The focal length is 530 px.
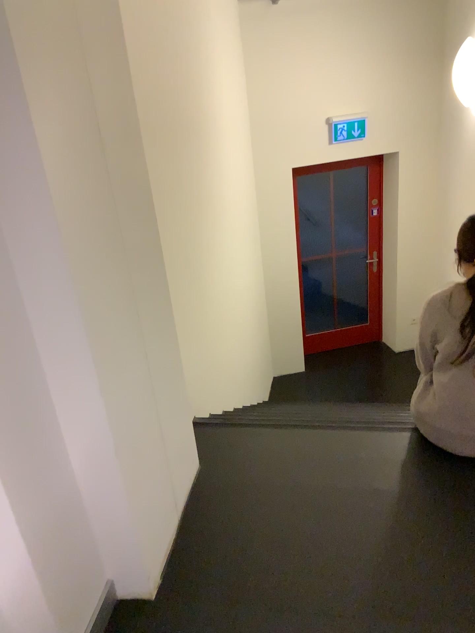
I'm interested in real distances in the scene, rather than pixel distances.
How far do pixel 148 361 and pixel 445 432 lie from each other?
1.09 m

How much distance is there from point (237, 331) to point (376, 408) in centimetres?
170

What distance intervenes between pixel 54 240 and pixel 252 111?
3.71 metres

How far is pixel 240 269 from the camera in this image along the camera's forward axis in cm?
399

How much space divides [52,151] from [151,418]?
0.84m

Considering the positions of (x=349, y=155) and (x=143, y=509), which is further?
(x=349, y=155)

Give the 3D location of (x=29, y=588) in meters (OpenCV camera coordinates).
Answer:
(-0.48, 0.65, 1.22)

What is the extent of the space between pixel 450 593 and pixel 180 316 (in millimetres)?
1511

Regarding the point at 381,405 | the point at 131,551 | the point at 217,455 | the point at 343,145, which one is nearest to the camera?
the point at 131,551

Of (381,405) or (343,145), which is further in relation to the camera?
(343,145)

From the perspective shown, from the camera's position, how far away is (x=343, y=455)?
2.03 meters

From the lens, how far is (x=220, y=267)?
3299mm

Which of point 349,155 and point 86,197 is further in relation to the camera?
point 349,155

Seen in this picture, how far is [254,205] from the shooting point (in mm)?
4625

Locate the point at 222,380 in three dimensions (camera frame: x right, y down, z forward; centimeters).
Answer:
(-8, 43, 316)

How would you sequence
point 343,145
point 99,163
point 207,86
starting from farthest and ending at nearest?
point 343,145
point 207,86
point 99,163

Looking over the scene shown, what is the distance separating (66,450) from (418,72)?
4458 millimetres

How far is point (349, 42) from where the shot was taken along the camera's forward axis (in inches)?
173

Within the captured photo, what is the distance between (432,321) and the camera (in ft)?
6.10

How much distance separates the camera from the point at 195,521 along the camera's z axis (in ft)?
5.81

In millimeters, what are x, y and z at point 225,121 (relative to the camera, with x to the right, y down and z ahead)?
(-77, -1282, 3570)

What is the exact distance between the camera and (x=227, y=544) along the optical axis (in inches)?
66.1

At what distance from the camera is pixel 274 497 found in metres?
1.85
